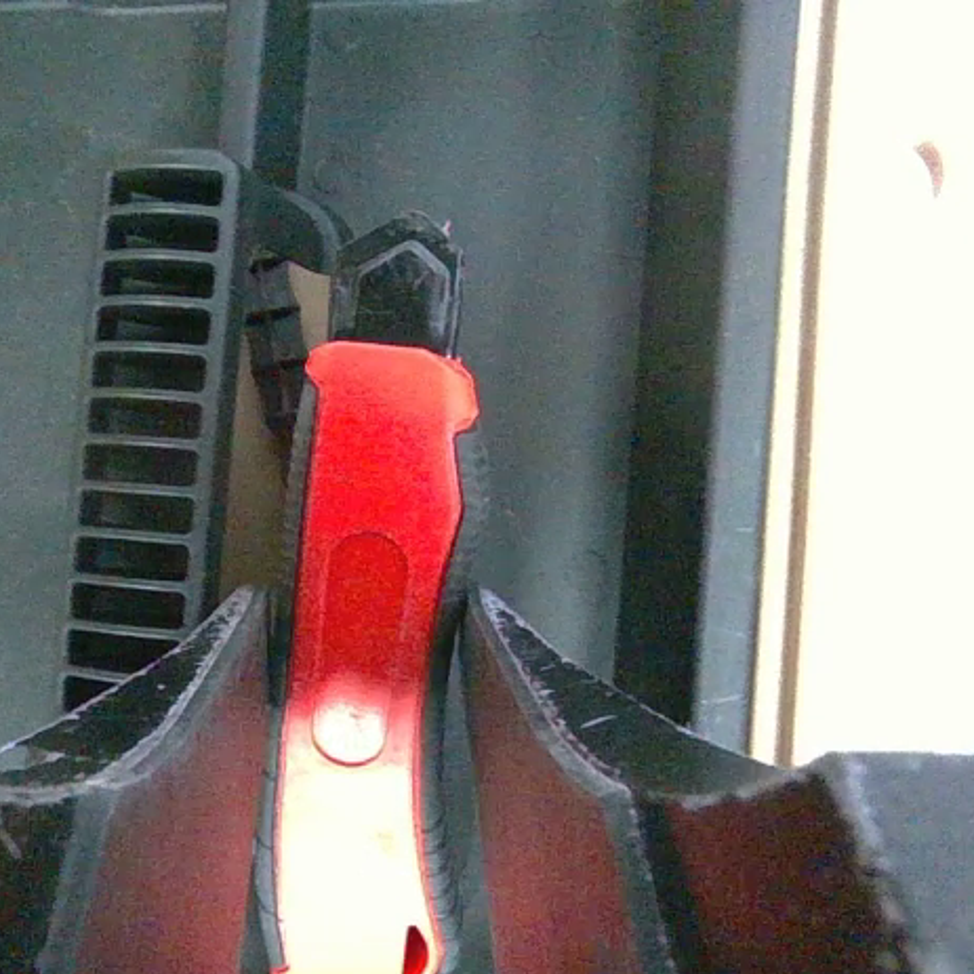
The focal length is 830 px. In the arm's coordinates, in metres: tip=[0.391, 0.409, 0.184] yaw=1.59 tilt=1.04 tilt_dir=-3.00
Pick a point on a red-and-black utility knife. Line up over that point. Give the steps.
Red-and-black utility knife: pixel (354, 882)
Going straight down, the gripper lands at: (364, 603)
Offset right in the picture ~ 0.002 m
Offset up in the picture ~ -0.043 m
Picture right, in the arm's axes = (cos(yaw), sin(yaw)) = (cos(1.59), sin(1.59)) = (-0.019, 1.000)
Picture up, in the arm's axes = (-sin(yaw), cos(yaw)) = (-1.000, -0.019)
Move = offset right * picture right + offset up * picture up = 0.002 * (-0.019, 1.000) + (-0.043) * (-1.000, -0.019) = (0.043, 0.003) m
Goal = tip + move = (0.391, 0.409) + (0.043, 0.003) = (0.434, 0.412) m
Length of the move = sqrt(0.043**2 + 0.003**2) = 0.043 m
Already lined up (within 0.02 m)? 0.043 >= 0.02, so no
